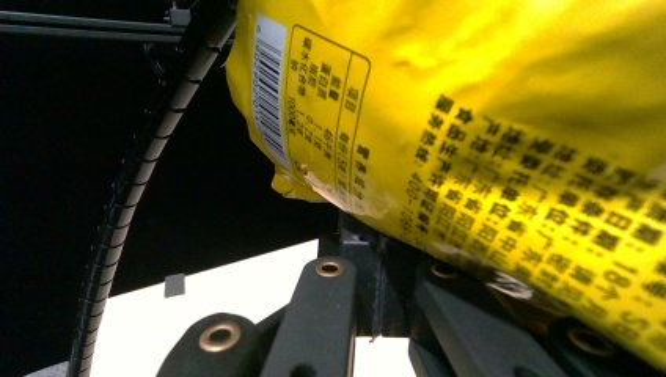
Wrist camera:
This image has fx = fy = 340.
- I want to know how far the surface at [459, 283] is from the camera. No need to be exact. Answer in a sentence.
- In camera coordinates, the surface at [459, 283] has a depth of 66mm.
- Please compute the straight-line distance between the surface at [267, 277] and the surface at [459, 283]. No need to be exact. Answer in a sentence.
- The straight-line distance between the surface at [267, 277] and the surface at [459, 283] is 367mm.
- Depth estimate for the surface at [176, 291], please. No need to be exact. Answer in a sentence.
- Relative to the camera, the surface at [176, 291] sits at a depth of 382mm.
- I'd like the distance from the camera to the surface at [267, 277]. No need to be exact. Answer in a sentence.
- Along the camera's viewing axis, the surface at [267, 277] is 408mm out.
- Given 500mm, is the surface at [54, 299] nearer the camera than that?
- No
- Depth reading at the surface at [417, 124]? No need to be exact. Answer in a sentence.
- The depth of the surface at [417, 124] is 63mm.
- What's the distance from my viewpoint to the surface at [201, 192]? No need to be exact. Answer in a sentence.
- The depth of the surface at [201, 192] is 774mm.
